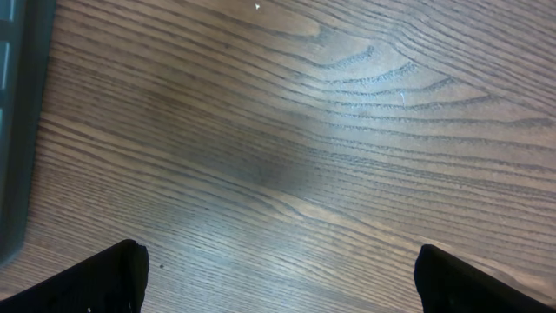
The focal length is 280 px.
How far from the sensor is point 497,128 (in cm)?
20.8

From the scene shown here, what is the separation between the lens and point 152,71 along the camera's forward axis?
19.6 cm

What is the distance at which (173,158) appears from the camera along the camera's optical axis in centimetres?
21.2

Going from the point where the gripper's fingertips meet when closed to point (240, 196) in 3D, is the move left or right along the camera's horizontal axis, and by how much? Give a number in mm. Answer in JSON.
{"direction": "left", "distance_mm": 29}

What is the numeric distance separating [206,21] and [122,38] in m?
0.059

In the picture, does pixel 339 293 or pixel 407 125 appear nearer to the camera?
pixel 407 125

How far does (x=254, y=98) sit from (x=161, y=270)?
0.536 ft

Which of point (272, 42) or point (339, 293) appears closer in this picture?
point (272, 42)

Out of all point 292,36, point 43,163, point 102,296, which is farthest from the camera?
point 43,163

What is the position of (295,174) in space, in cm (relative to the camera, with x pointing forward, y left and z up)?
(21.6, -1.3, -1.3)

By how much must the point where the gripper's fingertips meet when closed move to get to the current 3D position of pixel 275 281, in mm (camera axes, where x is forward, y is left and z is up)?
(145, 2, -72)

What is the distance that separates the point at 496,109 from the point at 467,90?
2.7 cm

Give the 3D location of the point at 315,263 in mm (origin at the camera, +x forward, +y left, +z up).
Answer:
(236, -31, -89)

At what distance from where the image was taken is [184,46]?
192 mm

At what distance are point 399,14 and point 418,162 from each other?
10.6cm

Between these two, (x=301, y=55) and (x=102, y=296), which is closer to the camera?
(x=102, y=296)

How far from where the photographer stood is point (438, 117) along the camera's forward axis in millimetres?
206

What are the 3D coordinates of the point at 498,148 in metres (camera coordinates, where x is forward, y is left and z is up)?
(0.212, -0.166, 0.007)

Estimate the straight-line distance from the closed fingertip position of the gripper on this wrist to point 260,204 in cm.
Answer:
12.7

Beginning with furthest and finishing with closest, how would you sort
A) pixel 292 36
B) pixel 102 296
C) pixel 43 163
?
1. pixel 43 163
2. pixel 292 36
3. pixel 102 296

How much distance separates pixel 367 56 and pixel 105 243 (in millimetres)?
249

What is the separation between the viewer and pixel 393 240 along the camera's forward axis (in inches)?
9.10

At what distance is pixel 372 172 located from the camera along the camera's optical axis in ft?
0.709

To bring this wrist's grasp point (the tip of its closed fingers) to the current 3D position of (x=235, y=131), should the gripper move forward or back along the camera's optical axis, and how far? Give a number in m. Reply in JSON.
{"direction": "forward", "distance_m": 0.112}

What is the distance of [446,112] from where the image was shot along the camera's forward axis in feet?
0.673

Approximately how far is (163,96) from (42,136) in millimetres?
97

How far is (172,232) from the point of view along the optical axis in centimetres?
22.7
